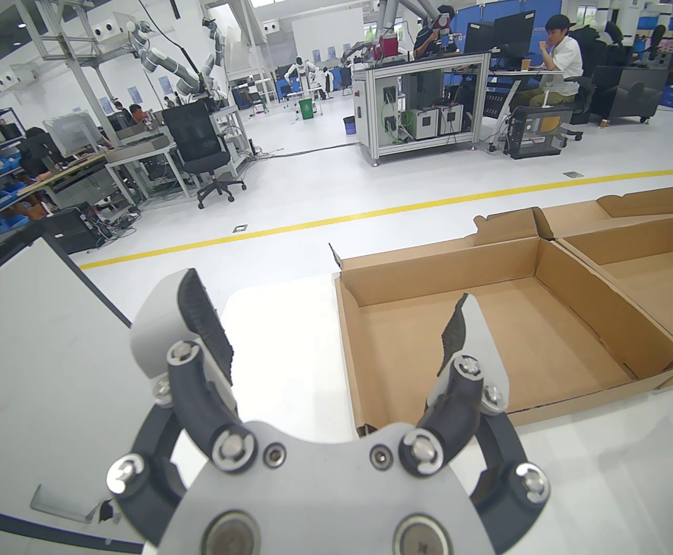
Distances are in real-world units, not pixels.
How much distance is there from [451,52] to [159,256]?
3.744 m

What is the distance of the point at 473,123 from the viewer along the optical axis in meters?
2.780

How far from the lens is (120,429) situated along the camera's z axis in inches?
17.60

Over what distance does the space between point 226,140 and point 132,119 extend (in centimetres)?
196.0

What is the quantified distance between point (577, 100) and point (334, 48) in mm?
4622

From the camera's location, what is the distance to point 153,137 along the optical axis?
10.255 feet

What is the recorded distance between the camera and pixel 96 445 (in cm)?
39.3

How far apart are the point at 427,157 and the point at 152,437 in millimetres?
3321

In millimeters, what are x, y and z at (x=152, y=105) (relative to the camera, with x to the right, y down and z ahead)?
(-2891, -2889, 3911)

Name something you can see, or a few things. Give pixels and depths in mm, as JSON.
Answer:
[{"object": "black office chair", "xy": [202, 146], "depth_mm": 2778}, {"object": "green bin", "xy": [306, 110], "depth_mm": 5435}]

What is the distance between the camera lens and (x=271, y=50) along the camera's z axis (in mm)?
5261

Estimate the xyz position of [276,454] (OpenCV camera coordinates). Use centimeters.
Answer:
(-1.3, 4.3, 6.1)

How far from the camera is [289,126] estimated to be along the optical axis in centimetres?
496.2

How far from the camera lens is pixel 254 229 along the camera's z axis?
2.256m

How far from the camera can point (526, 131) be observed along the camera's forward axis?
7.807 feet

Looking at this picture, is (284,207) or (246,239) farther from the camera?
(284,207)

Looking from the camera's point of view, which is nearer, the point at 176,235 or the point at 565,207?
the point at 565,207
